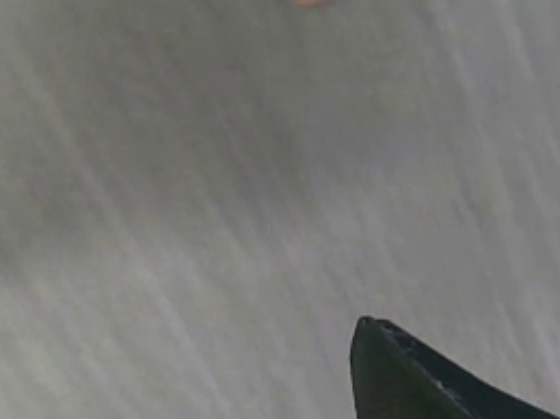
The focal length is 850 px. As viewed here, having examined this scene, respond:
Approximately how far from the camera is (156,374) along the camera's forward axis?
0.685 ft

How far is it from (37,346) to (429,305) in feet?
0.324

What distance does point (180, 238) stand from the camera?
19.7 centimetres

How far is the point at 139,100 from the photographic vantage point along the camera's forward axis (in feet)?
0.597

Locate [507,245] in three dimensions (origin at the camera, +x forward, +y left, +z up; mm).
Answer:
(220, -56, -9)

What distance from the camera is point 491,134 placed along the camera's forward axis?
0.207 metres

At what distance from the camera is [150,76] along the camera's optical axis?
0.592ft

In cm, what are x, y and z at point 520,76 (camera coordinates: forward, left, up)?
(20.3, -5.4, 3.0)

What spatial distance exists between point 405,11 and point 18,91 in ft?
0.280

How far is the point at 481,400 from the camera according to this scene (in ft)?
0.345

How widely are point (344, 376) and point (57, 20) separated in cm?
11.6

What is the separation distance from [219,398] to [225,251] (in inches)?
1.64

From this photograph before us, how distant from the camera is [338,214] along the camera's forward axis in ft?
0.672

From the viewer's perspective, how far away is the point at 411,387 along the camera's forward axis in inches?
4.55

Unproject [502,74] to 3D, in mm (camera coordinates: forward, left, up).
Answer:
(202, -50, 31)

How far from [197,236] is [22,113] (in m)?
0.049

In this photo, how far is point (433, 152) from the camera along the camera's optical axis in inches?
8.06

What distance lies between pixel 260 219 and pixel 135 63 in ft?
0.155
